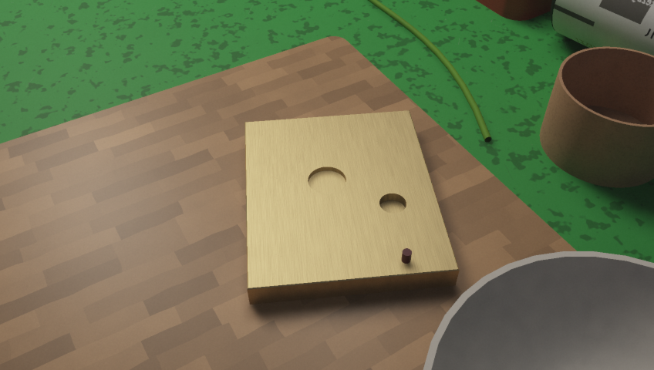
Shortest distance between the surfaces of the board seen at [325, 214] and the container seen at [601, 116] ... 8.0 centimeters
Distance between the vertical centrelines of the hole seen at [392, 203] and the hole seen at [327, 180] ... 4.0 centimeters
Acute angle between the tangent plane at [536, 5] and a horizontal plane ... 90 degrees
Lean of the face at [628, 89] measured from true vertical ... 1 degree
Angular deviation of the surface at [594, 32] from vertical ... 15 degrees
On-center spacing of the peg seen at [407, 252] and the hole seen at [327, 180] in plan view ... 6.8 centimeters
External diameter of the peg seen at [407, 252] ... 0.5 centimeters
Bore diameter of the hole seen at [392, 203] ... 1.5 centimeters
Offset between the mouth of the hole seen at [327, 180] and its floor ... 0.3 centimeters
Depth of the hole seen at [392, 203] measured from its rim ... 0.6 centimeters
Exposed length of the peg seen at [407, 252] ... 0.6 centimeters
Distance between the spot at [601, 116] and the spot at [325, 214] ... 15.9 centimeters
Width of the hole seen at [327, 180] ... 2.2 centimeters
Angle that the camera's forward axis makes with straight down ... 44 degrees
